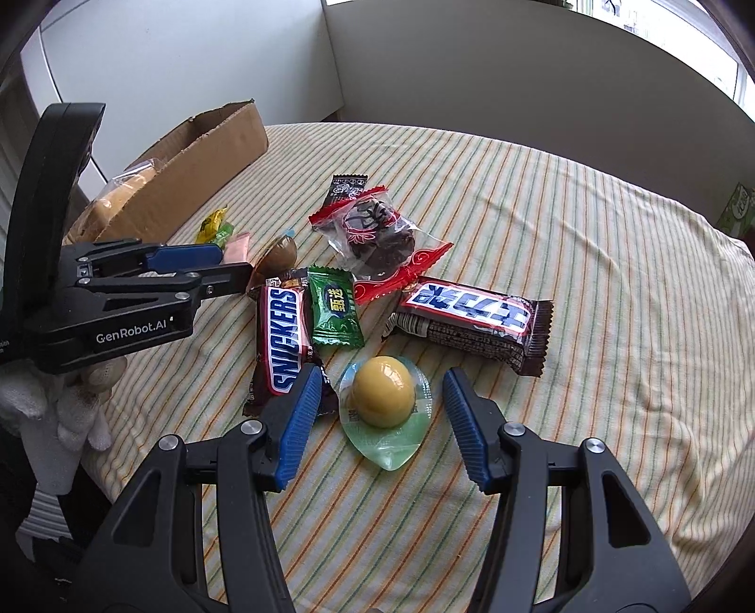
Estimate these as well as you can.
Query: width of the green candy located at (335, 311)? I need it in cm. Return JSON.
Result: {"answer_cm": 2.2}
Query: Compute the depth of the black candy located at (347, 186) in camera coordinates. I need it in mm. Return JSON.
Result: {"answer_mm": 199}
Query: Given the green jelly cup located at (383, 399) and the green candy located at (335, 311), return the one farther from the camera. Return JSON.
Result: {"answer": "green candy"}
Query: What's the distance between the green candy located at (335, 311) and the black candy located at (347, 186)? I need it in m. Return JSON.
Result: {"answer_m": 0.105}
